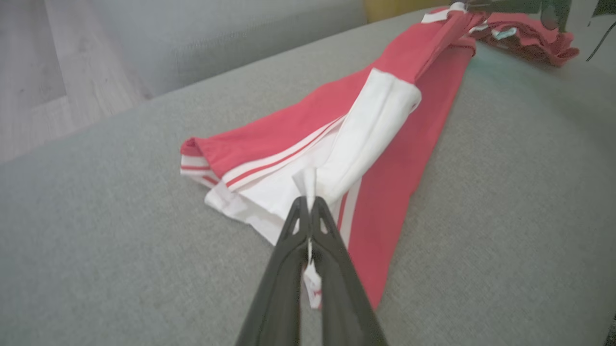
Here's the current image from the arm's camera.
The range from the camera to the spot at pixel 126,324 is 14.7 cm.
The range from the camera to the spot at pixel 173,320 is 14.9 cm.
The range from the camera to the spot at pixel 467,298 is 16.6 cm.
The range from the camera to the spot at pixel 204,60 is 44.1 cm.
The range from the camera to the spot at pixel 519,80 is 32.9 cm.
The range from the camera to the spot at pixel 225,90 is 28.9 cm.
